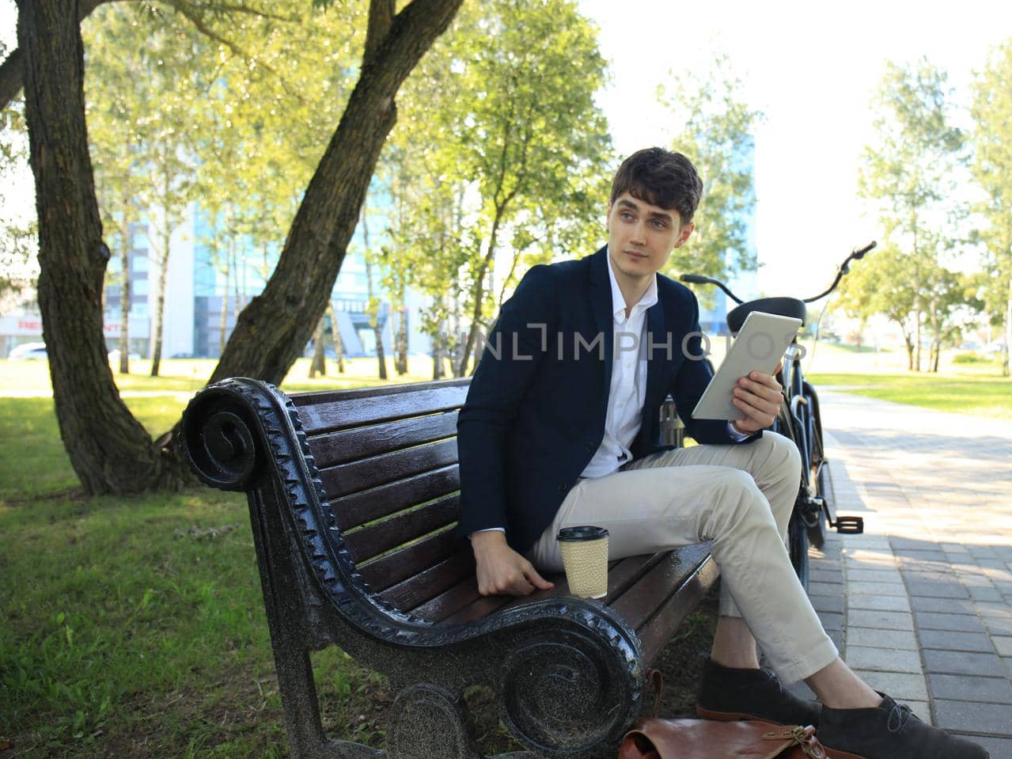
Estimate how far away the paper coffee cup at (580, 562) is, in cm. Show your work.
Endpoints: (583, 525), (583, 599)
Actual size ≈ 14.6 cm
Size in pixels = 599 − 525 = 74 px
Focal length ≈ 890 px
Depth = focal length × actual size ÷ size in pixels = 890 × 14.6 ÷ 74 = 175.6 cm
